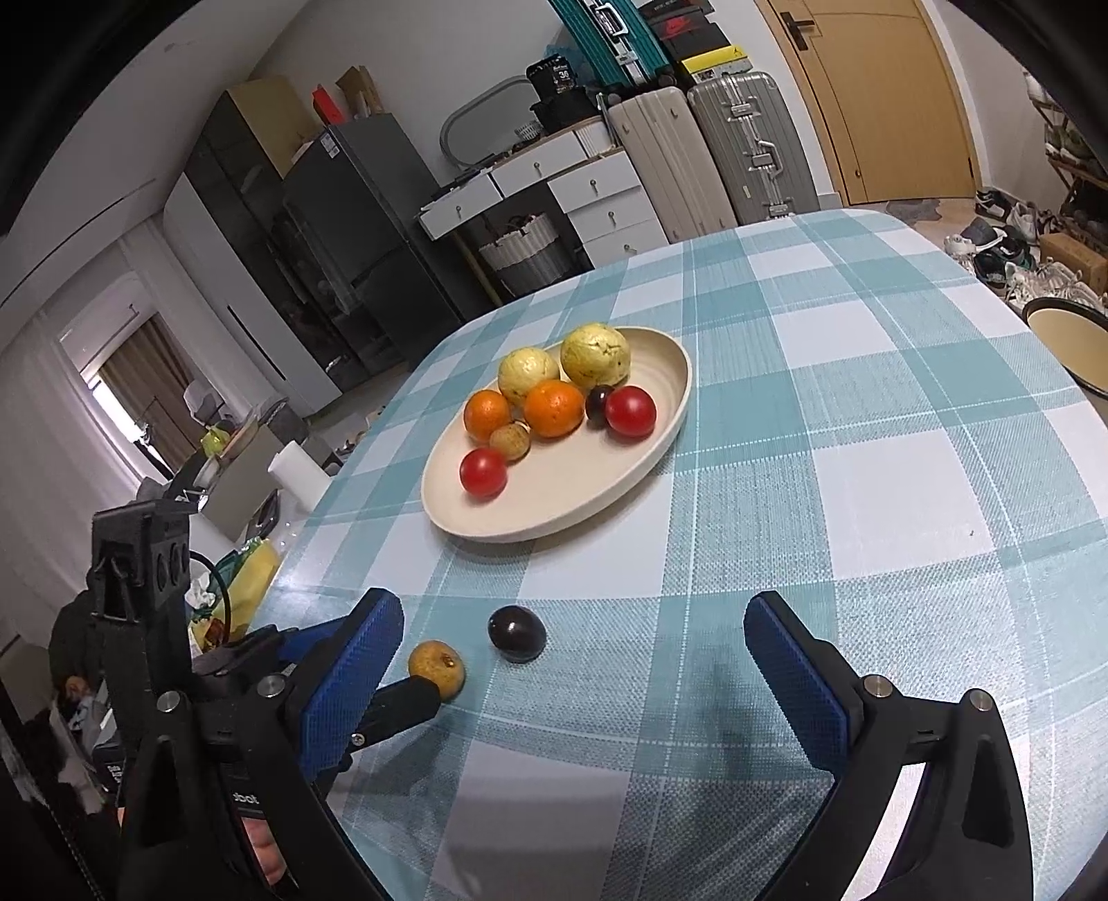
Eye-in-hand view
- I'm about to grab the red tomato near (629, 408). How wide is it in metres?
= 0.030
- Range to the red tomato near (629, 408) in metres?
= 0.235
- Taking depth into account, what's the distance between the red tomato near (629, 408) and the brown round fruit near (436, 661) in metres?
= 0.165
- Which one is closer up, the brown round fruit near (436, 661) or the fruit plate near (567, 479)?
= brown round fruit
